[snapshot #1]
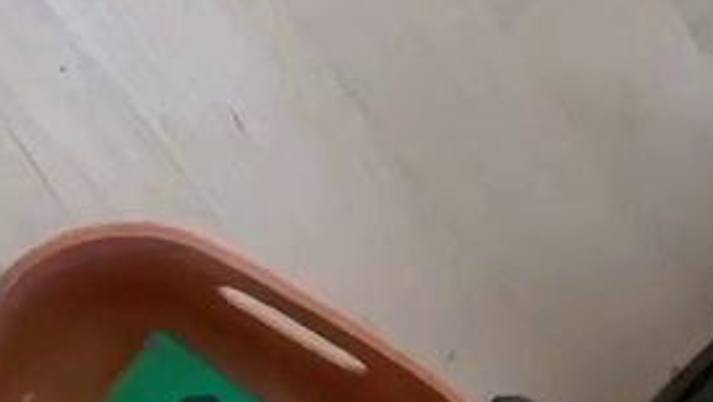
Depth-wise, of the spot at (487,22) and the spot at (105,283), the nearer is the spot at (105,283).
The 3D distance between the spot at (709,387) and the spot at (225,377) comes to 5.0 inches.
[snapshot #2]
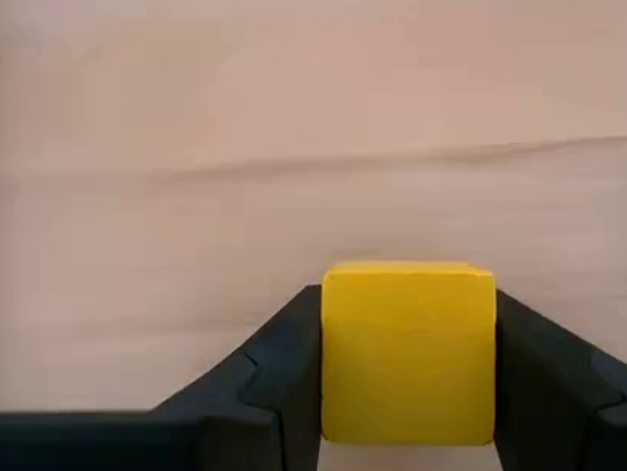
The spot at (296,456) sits 2.9 inches from the camera.
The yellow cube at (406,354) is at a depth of 3.3 inches.
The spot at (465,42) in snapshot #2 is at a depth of 5.6 inches.
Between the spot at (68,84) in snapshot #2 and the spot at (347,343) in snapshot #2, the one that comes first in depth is the spot at (347,343) in snapshot #2.
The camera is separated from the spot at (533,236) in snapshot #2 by 5.3 inches.
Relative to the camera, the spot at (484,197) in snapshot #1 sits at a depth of 8.9 inches.
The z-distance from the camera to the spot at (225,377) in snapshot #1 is 7.6 inches.
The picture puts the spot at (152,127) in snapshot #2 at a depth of 5.8 inches.
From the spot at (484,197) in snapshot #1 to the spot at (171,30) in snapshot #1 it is 3.6 inches.
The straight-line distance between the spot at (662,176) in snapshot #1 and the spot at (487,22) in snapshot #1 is 2.6 inches.
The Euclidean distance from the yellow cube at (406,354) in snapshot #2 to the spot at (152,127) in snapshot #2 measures 4.0 inches.
